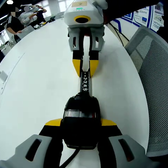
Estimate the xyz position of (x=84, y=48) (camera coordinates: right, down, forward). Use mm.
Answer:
(4, -143, 277)

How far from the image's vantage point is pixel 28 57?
0.296m

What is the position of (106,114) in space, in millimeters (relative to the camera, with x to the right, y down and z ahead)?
(51, 68, 150)

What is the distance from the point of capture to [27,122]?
0.138 m

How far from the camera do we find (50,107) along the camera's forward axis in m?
0.162

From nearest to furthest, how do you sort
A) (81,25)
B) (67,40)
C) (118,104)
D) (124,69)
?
1. (81,25)
2. (118,104)
3. (124,69)
4. (67,40)

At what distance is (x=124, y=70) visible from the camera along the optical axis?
21.0 cm

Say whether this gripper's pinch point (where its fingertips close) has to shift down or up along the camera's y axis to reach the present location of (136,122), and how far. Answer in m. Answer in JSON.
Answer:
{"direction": "down", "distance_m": 0.033}

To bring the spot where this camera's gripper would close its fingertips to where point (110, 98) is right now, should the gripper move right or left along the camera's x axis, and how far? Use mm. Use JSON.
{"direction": "right", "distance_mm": 62}

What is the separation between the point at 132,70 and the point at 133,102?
11.6cm

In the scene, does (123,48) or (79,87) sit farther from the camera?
(123,48)

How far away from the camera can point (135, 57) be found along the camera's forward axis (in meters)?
0.247

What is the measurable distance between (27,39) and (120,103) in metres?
0.961

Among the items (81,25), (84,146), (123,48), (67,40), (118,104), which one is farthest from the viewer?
(67,40)

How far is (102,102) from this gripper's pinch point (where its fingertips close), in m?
0.068

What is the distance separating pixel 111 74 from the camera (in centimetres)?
20.4

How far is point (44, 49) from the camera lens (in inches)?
12.40

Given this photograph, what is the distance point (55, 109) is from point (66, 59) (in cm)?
16.9

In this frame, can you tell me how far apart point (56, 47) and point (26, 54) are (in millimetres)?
225

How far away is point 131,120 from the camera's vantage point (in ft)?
0.442

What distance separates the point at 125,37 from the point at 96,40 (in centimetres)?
284.0

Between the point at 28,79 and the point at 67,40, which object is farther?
the point at 67,40

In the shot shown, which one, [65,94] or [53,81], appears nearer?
[65,94]

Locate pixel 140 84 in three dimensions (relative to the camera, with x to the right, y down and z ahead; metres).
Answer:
(0.174, 0.000, 0.181)

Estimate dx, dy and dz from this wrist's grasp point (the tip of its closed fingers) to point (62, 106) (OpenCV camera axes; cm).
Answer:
(-5.2, -0.8, 4.9)

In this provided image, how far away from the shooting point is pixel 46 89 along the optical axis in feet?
0.618

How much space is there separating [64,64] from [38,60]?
142 mm
